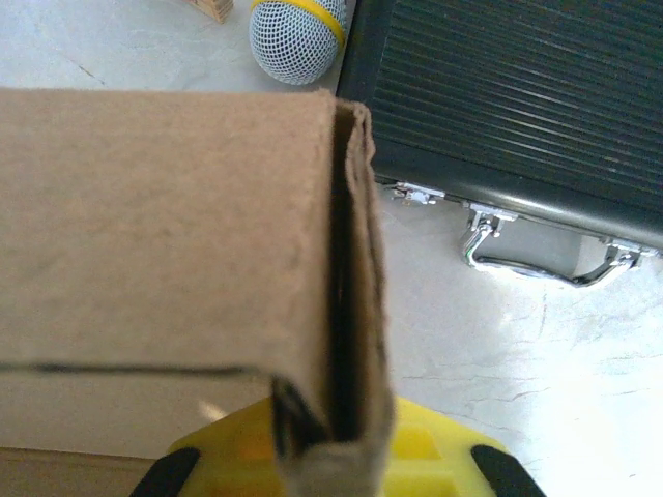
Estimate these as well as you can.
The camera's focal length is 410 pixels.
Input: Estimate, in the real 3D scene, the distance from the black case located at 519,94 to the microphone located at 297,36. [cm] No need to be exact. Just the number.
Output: 11
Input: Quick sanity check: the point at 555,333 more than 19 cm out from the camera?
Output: yes
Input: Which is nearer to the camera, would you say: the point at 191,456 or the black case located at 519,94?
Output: point at 191,456
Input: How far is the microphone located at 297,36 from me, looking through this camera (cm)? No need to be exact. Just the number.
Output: 20
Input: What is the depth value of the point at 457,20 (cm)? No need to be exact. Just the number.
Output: 19
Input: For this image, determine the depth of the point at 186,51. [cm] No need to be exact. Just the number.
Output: 24
